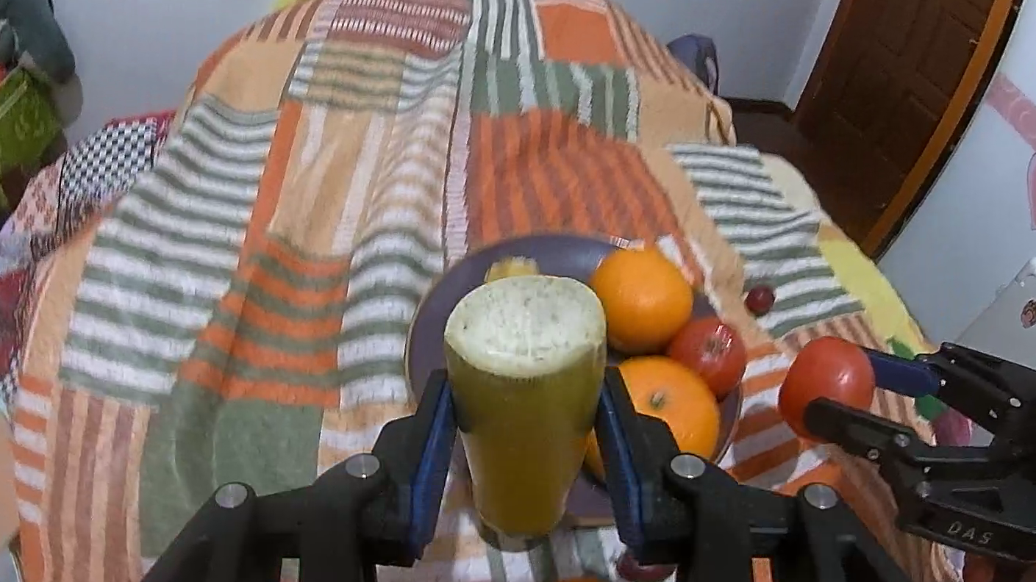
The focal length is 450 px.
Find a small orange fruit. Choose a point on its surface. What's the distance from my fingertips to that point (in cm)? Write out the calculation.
Where the fingertips would meet: at (528, 383), depth ≈ 13.1 cm
Small orange fruit: at (646, 297), depth ≈ 24.7 cm
Ahead = object depth − fingertip depth = 24.7 − 13.1 = 11.6 cm
Right of the fingertips ≈ 6.6 cm
Down from the fingertips ≈ -1.7 cm
Distance = √(ahead² + right² + down²) = √(11.6² + 6.6² + (-1.7)²) = 13.5 cm
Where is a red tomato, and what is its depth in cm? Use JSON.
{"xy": [708, 347], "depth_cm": 22.5}
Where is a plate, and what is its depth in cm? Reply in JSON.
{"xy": [573, 257], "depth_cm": 30.9}
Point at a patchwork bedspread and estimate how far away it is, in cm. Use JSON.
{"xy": [209, 293], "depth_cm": 25.8}
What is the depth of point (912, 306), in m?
1.001
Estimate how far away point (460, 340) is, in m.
0.102
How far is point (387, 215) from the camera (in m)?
0.300
